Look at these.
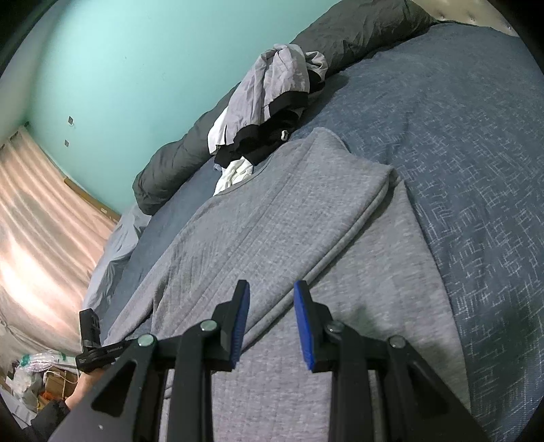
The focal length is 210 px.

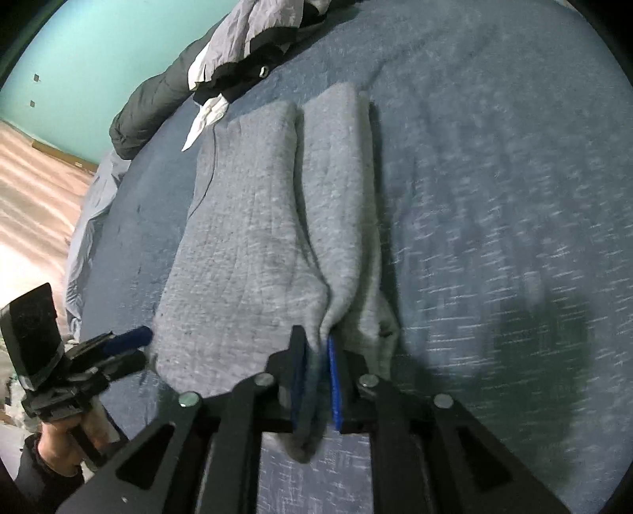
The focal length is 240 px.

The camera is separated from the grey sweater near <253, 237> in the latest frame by 17.5 centimetres.
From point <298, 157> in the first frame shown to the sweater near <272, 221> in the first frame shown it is 11.7 centimetres.
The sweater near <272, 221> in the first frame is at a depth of 28.3 centimetres.
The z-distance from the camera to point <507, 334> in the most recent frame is 9.8 centimetres.
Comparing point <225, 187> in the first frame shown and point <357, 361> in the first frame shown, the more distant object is point <225, 187> in the first frame shown.
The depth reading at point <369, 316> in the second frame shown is 13.4 centimetres.
